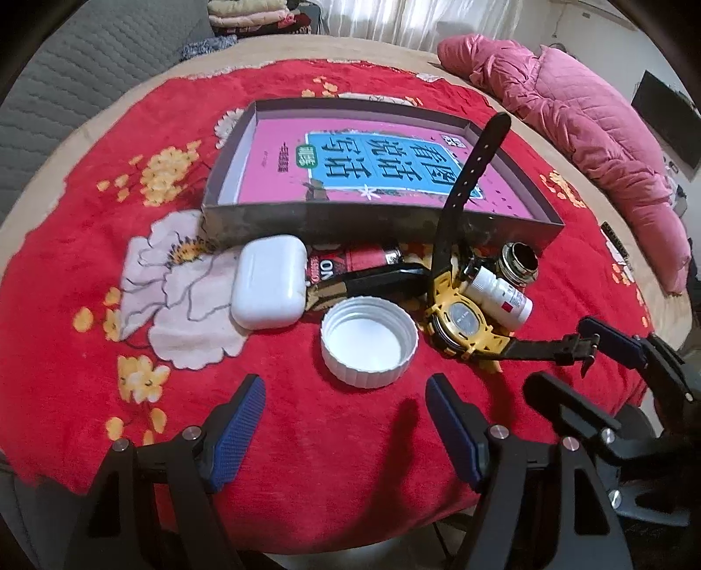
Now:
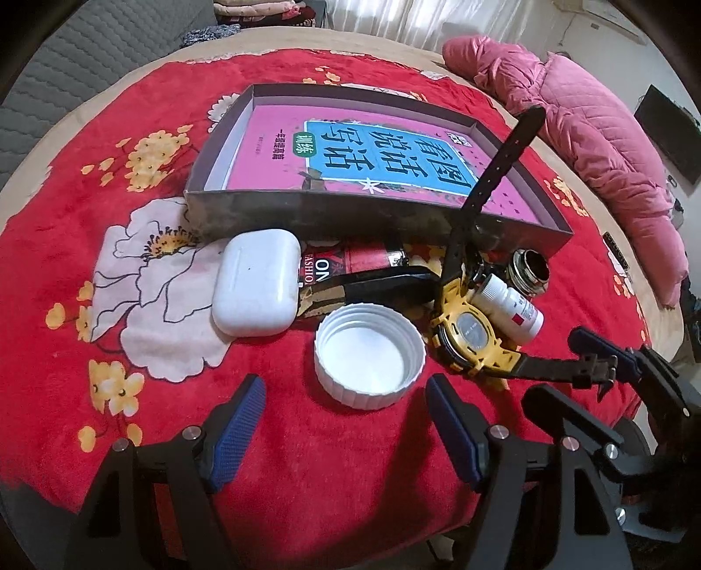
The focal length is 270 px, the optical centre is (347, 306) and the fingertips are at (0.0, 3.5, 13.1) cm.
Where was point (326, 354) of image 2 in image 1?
[331, 341]
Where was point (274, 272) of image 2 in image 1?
[284, 272]
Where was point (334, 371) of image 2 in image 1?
[339, 354]
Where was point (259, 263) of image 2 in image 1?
[271, 265]
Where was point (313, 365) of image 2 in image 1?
[320, 351]
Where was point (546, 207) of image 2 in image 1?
[537, 201]
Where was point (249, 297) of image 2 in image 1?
[263, 295]
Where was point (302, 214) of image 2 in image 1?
[307, 222]
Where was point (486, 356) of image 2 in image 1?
[477, 341]
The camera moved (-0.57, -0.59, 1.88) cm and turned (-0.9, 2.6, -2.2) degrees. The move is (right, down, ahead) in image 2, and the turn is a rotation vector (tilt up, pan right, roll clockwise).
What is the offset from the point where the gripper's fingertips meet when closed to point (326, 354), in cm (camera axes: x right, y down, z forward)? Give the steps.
Match in image 1: (331, 341)
Lens distortion: small
Corrected for the turn = (331, 341) rotated by (0.9, -2.6, 2.2) degrees = (317, 336)
Parallax in y = 336 - 354 = -18 px
Pixels from centre = 336 - 306 = 30 px
Depth = (focal length * move down - pixels from centre * move ahead) / parallax = (270 * (-0.59) - 30 * 1.88) / (-18) = (-159.3 - 56.4) / (-18) = -215.7 / (-18) = 12.0 cm
Right of the camera = (x - centre x) * depth / focal length = (326 - 347) * 12.0 / 270 = -0.9 cm
Down from the camera = (y - centre y) * depth / focal length = (354 - 306) * 12.0 / 270 = 2.1 cm
Offset = (right, down, depth) - fingertips = (-0.9, 2.1, 12.0) - (0.0, 3.5, 13.1) = (-0.9, -1.4, -1.1) cm
If I closed now, would that point be between the fingertips? maybe
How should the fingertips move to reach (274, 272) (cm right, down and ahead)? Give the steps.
Match in image 1: (284, 272)
Lens distortion: small
Corrected for the turn = (284, 272) rotated by (0.9, -2.6, 2.2) degrees = (272, 265)
Parallax in y = 265 - 272 = -7 px, too small to triangulate
Estimated depth: about 12.5 cm
Right of the camera: about -3.5 cm
Down from the camera: about -1.7 cm
Offset = (right, down, depth) - fingertips = (-3.5, -1.7, 12.5) - (0.0, 3.5, 13.1) = (-3.5, -5.2, -0.6) cm
If I closed now, would that point be between the fingertips? no
